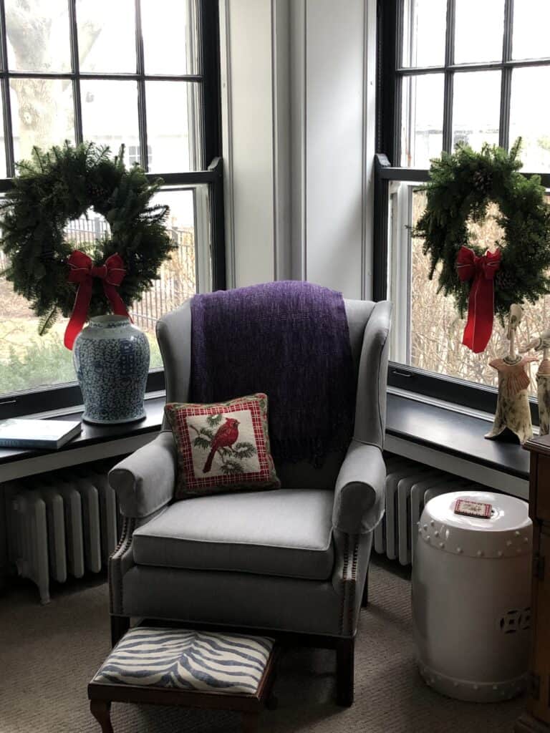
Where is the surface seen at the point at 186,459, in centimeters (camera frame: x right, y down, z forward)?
(-27, 28, 269)

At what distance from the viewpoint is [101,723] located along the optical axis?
86.0 inches

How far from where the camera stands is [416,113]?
3.29m

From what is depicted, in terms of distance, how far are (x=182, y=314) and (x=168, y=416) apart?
0.35 m

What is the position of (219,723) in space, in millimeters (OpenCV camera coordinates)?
(-145, 934, 2344)

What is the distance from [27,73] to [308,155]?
3.34 feet

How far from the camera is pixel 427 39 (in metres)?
3.19

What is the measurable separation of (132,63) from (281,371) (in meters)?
1.29

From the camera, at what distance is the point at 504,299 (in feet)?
9.19

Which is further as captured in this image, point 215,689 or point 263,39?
point 263,39

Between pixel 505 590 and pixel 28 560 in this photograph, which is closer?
pixel 505 590

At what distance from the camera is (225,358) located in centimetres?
290

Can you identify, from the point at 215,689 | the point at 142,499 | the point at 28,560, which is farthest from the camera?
the point at 28,560

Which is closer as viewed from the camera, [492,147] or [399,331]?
[492,147]

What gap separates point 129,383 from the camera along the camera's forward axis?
3025 mm

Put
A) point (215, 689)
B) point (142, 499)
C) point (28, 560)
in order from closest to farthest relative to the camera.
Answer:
point (215, 689)
point (142, 499)
point (28, 560)

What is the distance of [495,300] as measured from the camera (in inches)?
111

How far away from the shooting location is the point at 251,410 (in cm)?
277

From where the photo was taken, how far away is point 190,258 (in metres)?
3.53

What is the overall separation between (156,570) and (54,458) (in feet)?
2.20

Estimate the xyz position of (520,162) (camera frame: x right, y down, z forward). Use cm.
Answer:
(75, -62, 274)

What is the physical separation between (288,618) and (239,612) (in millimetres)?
131

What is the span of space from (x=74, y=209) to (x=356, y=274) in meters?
1.12
